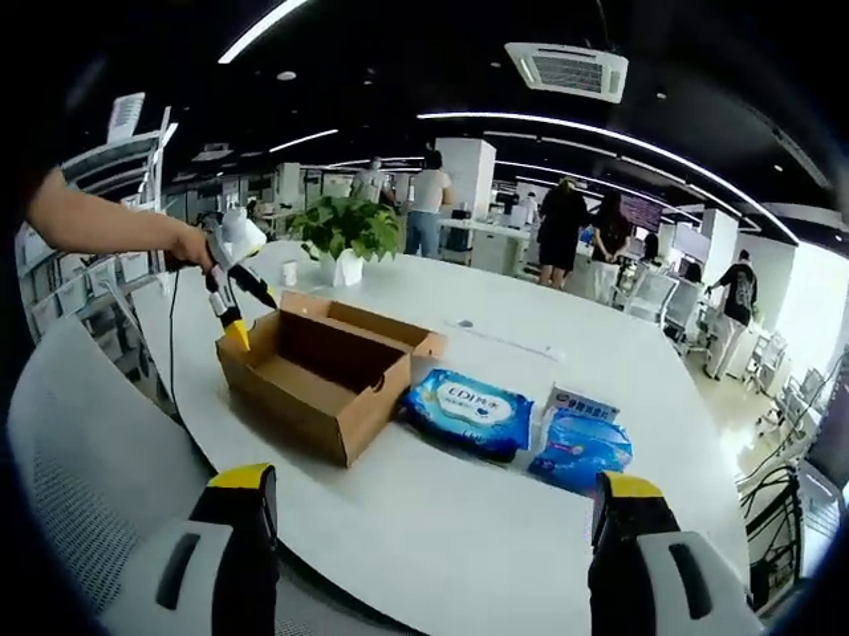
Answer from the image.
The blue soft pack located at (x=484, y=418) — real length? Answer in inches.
~6.7 inches.
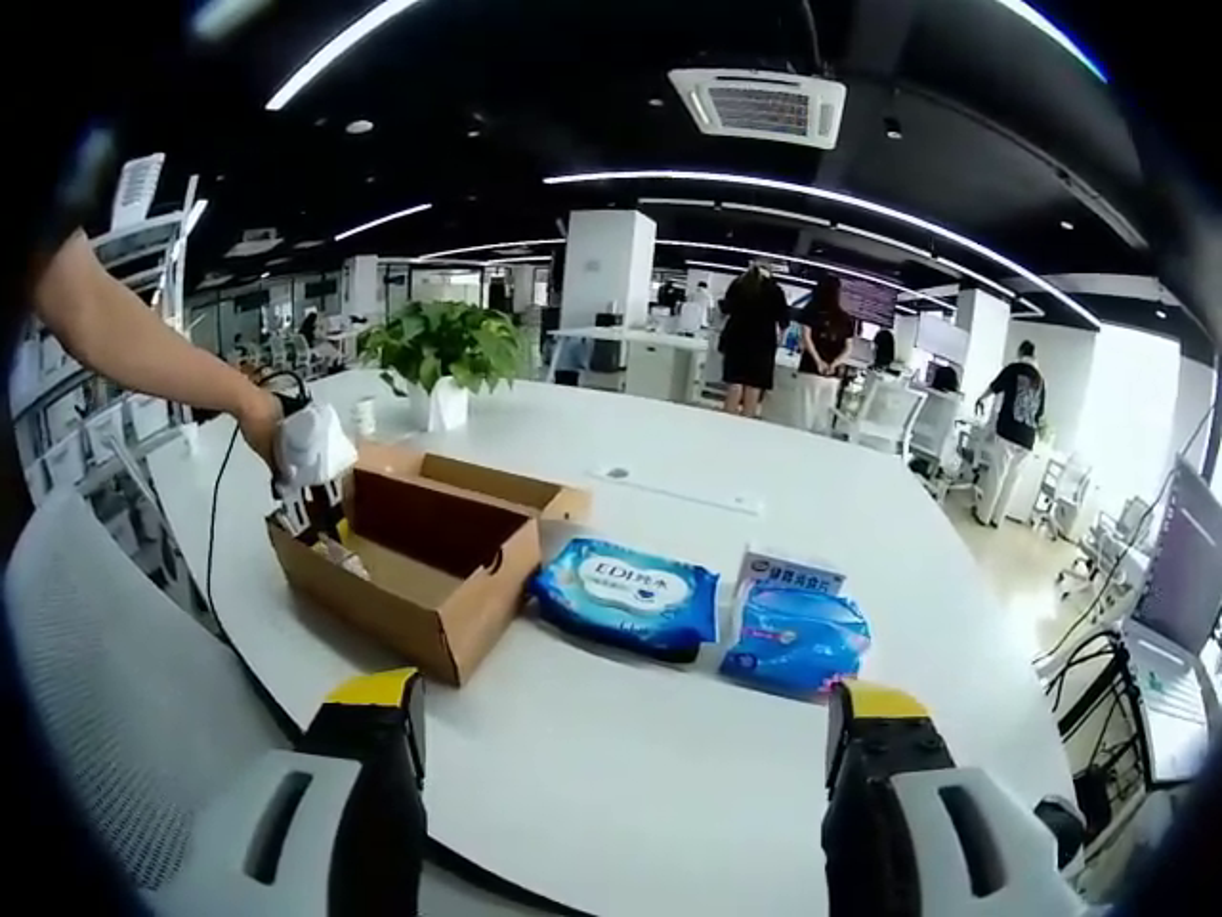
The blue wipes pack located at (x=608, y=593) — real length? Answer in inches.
~6.8 inches.
